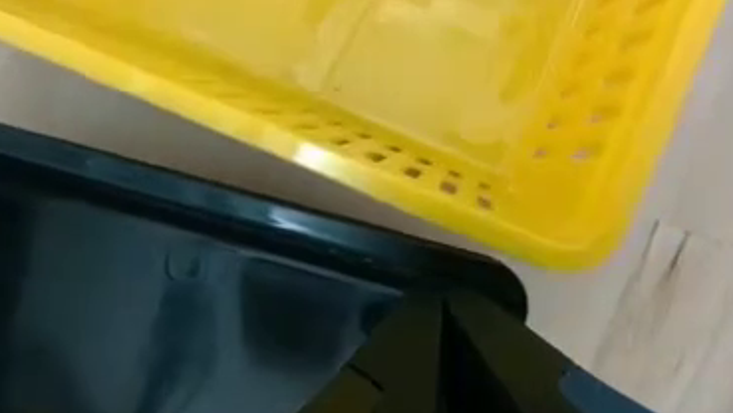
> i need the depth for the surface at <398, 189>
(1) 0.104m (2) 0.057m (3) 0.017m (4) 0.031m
(1) 0.104m
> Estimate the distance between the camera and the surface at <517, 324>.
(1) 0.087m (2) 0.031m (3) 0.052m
(1) 0.087m
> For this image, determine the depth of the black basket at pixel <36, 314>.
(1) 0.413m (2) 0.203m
(2) 0.203m
